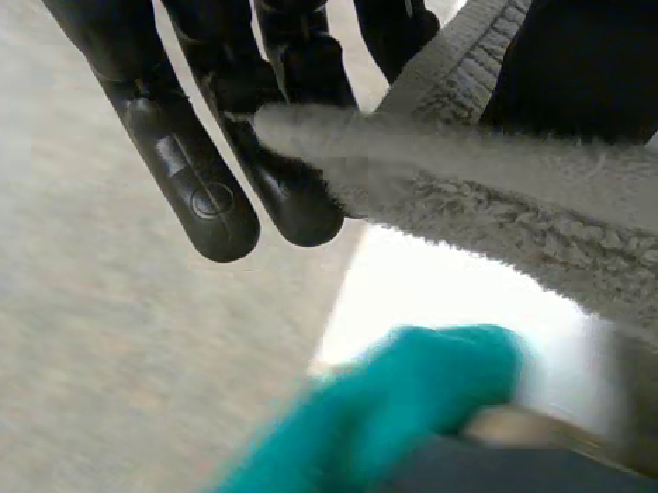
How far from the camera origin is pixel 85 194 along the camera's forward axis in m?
0.526

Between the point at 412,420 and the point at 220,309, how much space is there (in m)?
0.365

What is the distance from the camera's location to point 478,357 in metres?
0.256

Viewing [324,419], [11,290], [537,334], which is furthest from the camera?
[11,290]

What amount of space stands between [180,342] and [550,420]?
0.405 meters

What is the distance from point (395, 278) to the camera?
18.71 inches

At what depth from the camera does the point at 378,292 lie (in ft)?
1.632

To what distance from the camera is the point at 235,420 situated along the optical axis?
0.560 m

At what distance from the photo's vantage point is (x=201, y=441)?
1.803 feet

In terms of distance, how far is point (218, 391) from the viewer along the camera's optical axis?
55.6 cm

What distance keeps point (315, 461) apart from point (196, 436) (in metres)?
0.372

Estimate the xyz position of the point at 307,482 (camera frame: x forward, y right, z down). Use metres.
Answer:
(0.207, -0.008, 0.089)

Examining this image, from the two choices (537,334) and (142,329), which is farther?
(142,329)

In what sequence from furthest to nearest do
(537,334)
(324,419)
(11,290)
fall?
(11,290)
(537,334)
(324,419)

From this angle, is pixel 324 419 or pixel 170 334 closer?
pixel 324 419

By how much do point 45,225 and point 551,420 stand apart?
18.34 inches

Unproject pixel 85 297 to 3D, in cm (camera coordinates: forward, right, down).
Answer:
(52.3, -22.4, 4.7)

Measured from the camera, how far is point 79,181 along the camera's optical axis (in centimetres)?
52.5

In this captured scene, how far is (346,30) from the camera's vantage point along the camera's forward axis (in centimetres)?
60.9

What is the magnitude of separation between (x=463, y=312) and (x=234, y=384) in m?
0.296

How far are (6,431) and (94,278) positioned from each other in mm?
151

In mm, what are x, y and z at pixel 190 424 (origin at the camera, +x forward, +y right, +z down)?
(547, -134, 175)

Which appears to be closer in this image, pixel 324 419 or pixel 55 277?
pixel 324 419
